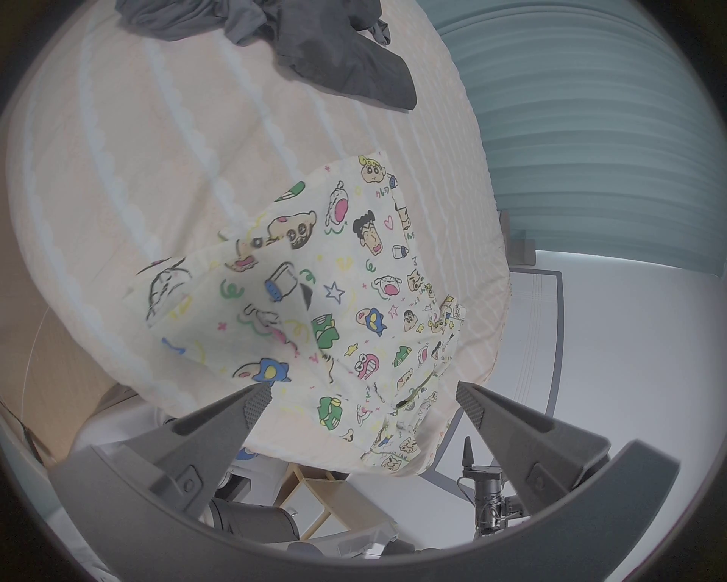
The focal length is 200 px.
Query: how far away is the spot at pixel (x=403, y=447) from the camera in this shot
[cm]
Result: I'd estimate 37.2cm.
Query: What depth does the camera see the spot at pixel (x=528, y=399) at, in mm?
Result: That's 703mm.
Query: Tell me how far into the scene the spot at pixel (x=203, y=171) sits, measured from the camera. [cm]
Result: Depth: 12.1cm.
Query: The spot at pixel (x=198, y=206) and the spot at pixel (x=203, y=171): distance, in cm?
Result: It comes to 3.1cm.
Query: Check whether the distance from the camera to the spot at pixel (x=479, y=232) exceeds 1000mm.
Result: No
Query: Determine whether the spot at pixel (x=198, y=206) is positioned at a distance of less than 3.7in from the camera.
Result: No
